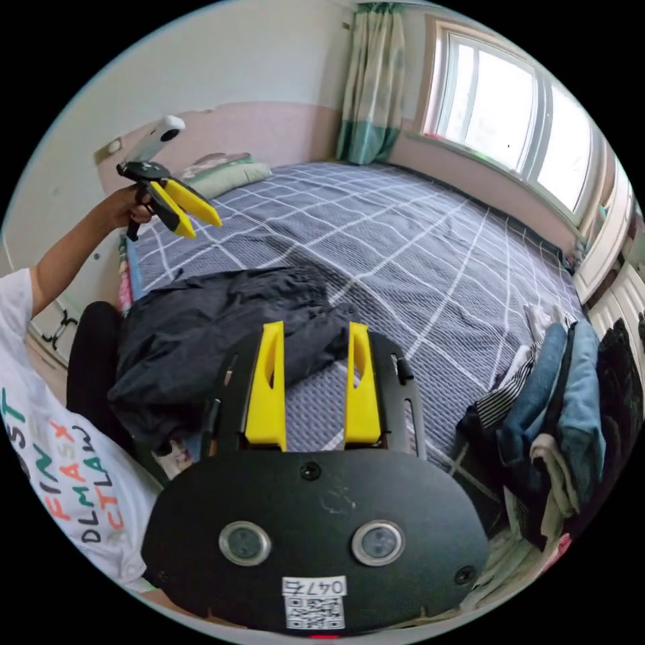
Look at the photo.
Query: Tell me if the spot at column 384, row 289 is beyond 0.28 metres from the camera. Answer yes or no.
Result: yes
Query: Between the spot at column 461, row 296 and the spot at column 326, row 392, which is at greater depth? Reply in plain English.
Result: The spot at column 461, row 296 lies farther out.
Query: From where this photo was taken, how far away is the spot at column 436, row 258? Reply in plain English.
Result: Roughly 0.492 metres.
Query: what's the real distance the spot at column 326, row 392 to the spot at column 384, row 289
Reply in plain English.
Result: Roughly 0.251 metres.
Query: Tell me the distance between the spot at column 300, row 394 and the spot at column 363, row 170. Reply in plain English.
Result: Close to 1.553 metres.
